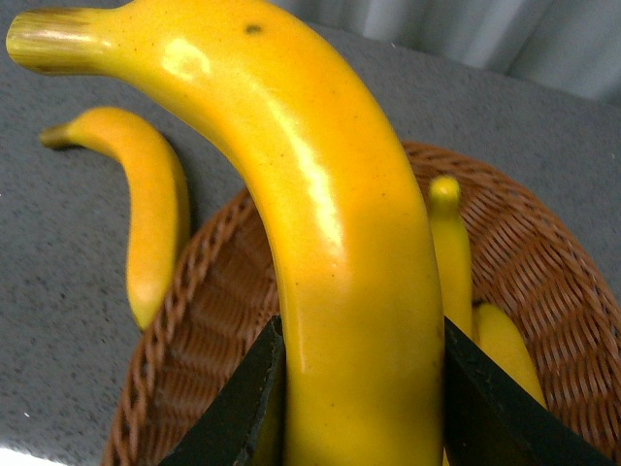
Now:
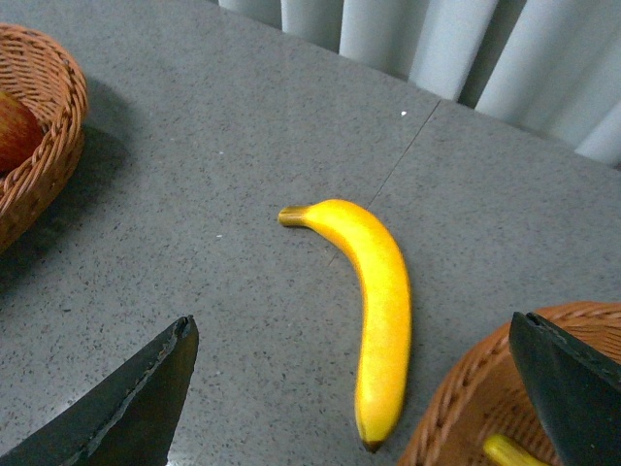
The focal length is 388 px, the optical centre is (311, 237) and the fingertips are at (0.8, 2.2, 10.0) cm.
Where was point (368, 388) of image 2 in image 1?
[135, 278]
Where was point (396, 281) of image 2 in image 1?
[157, 170]
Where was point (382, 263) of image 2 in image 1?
[144, 157]
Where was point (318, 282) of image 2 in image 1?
[97, 197]
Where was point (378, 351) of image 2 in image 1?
[145, 242]
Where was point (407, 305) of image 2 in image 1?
[171, 190]
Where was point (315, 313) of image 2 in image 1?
[95, 227]
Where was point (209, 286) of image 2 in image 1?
out of view
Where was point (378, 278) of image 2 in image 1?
[141, 171]
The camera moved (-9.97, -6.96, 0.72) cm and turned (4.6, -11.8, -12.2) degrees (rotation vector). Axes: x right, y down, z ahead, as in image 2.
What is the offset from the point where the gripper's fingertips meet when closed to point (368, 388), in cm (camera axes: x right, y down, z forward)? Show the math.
Same point in image 1: (135, 278)
Lens distortion: small
Without the rotation = (135, 278) rotated by (-4.6, 11.8, 12.2) degrees = (215, 278)
Disparity in x = 215 - 368 = -153 px
Pixels from centre = 215 - 311 = -96 px
Depth = (focal length * move right - pixels from centre * move ahead) / disparity = (388 * (-9.97) - (-96) * 0.72) / (-153) = (-3868.36 - (-69.12)) / (-153) = -3799.24 / (-153) = 24.8 cm
Right of the camera = (x - centre x) * depth / focal length = (368 - 311) * 24.8 / 388 = 3.6 cm
Down from the camera = (y - centre y) * depth / focal length = (388 - 237) * 24.8 / 388 = 9.7 cm
From the fingertips = (right, down, depth) - fingertips = (3.6, 9.7, 24.8) - (0.8, 2.2, 10.0) = (2.8, 7.5, 14.8) cm
Between the fingers? no
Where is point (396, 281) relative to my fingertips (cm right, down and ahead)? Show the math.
Same point in image 1: (157, 170)
Lens distortion: small
Without the rotation = (157, 170) rotated by (-4.6, 11.8, 12.2) degrees = (257, 184)
Disparity in x = 257 - 396 = -139 px
Pixels from centre = 257 - 311 = -54 px
Depth = (focal length * move right - pixels from centre * move ahead) / disparity = (388 * (-9.97) - (-54) * 0.72) / (-139) = (-3868.36 - (-38.88)) / (-139) = -3829.48 / (-139) = 27.6 cm
Right of the camera = (x - centre x) * depth / focal length = (396 - 311) * 27.6 / 388 = 6.0 cm
Down from the camera = (y - centre y) * depth / focal length = (281 - 237) * 27.6 / 388 = 3.1 cm
From the fingertips = (right, down, depth) - fingertips = (6.0, 3.1, 27.6) - (0.8, 2.2, 10.0) = (5.2, 0.9, 17.6) cm
Between the fingers? no
